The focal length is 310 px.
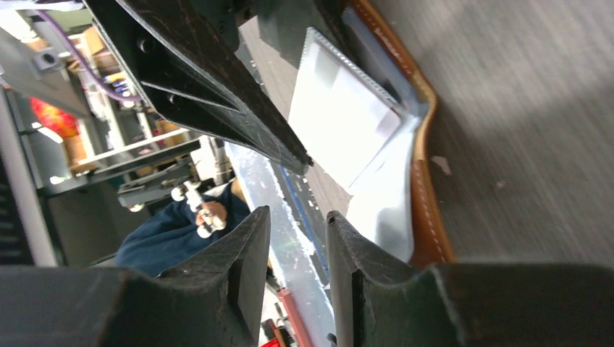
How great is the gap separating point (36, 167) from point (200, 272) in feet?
14.58

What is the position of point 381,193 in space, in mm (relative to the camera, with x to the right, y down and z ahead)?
(37, 8, 149)

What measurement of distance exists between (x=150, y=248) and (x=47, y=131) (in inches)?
132.28

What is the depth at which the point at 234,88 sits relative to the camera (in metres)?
0.11

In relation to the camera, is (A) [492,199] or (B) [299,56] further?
(B) [299,56]

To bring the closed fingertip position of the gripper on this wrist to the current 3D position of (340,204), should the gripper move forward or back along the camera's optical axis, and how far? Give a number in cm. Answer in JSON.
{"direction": "forward", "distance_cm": 10.8}

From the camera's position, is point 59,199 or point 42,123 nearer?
point 42,123

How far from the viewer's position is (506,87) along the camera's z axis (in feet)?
0.31

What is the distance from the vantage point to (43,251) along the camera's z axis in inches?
131.74

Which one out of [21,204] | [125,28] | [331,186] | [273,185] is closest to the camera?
[125,28]

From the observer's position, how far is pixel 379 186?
15.3 centimetres

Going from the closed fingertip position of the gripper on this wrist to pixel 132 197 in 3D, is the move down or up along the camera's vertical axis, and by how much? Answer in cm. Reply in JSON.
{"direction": "down", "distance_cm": 4.7}

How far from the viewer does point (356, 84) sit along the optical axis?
14.1cm

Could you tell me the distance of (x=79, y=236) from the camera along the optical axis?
11.999ft

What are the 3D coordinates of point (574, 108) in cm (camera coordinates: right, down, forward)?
(7.1, -1.8, 8.1)

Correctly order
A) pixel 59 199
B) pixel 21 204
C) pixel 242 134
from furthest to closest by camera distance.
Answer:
pixel 59 199
pixel 21 204
pixel 242 134

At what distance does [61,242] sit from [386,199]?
14.792 ft

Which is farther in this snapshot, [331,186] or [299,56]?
[331,186]

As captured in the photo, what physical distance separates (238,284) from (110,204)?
4.42 m

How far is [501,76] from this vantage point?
9.6cm

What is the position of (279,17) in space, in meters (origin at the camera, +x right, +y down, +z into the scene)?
(-0.011, -0.076, 0.148)

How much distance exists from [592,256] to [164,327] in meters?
0.12

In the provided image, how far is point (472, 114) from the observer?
11.0cm

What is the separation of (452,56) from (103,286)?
0.391 ft

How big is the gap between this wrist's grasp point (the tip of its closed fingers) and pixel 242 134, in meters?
0.04

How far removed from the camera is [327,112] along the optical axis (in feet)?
0.58

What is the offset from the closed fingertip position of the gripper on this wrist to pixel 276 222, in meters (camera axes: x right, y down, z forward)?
(-0.045, 0.061, 0.406)
